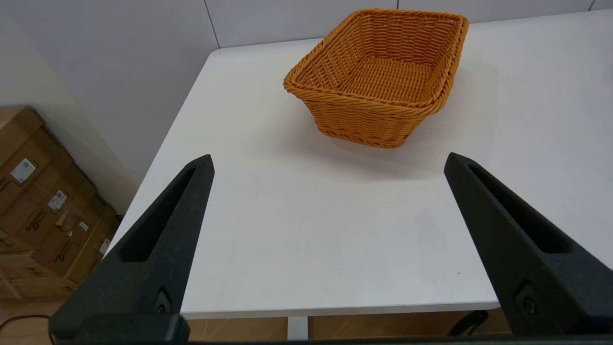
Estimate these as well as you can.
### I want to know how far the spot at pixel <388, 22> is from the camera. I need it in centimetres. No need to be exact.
53

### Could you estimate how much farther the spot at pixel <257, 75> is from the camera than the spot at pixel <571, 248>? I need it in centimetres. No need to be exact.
50

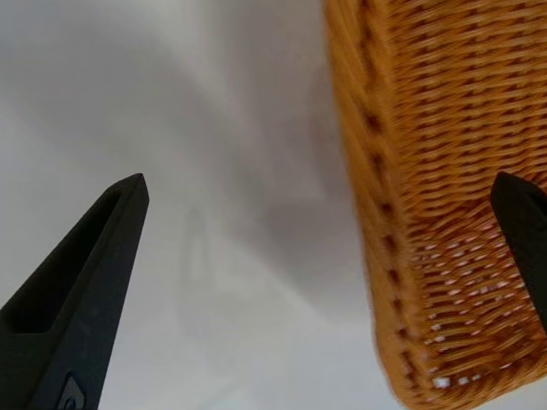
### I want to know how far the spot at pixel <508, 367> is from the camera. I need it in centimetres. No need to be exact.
19

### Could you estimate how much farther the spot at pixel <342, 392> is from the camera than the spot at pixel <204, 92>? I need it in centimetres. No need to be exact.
11

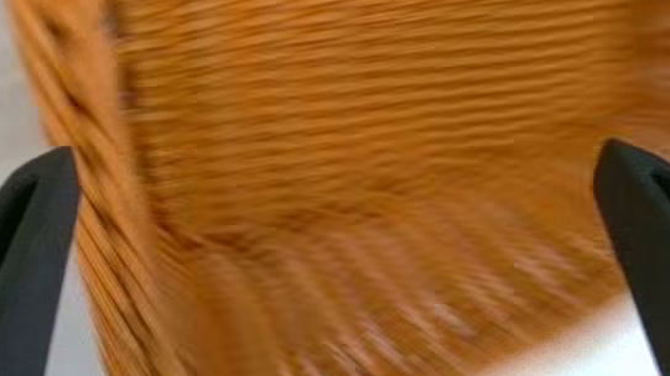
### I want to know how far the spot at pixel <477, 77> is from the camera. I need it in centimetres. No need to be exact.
30

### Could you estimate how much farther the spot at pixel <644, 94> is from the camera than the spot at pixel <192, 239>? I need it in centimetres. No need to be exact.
7

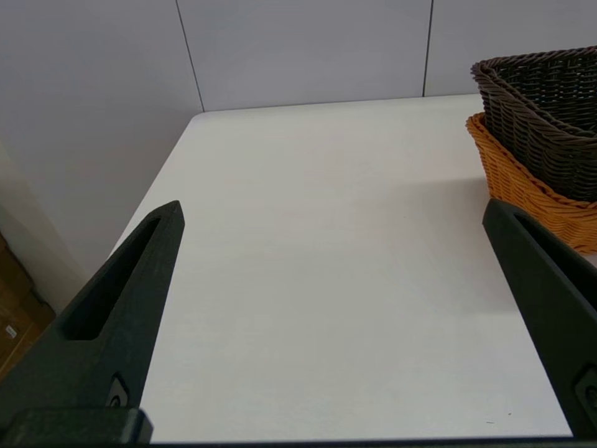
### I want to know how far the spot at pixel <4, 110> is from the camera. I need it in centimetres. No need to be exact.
75

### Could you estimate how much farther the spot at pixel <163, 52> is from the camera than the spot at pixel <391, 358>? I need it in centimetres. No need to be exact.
34

